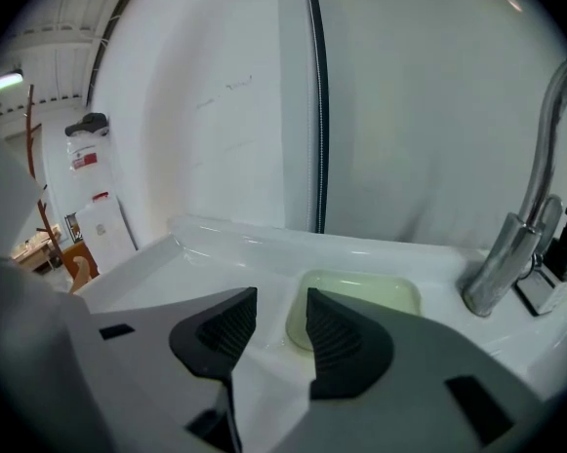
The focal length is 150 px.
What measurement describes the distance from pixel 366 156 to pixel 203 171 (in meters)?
0.303

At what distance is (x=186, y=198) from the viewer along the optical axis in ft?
0.890

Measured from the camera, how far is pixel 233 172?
0.647ft

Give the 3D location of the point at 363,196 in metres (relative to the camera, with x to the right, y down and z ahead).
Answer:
(0.168, -0.062, 0.281)

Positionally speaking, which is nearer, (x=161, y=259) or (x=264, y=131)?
(x=264, y=131)

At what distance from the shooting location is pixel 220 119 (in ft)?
0.551

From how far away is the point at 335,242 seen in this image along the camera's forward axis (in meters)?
0.181

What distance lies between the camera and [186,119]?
0.190 meters

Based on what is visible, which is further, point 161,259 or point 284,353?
point 161,259

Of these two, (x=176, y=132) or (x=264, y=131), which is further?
(x=176, y=132)

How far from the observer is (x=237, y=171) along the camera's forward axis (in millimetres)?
194

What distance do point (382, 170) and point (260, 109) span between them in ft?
0.810

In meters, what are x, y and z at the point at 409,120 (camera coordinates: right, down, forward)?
(0.235, -0.194, 0.182)

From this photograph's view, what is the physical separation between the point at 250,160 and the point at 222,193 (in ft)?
0.258

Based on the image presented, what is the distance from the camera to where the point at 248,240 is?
0.208 metres

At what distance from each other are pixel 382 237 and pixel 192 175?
412 mm

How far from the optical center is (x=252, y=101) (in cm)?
14.2

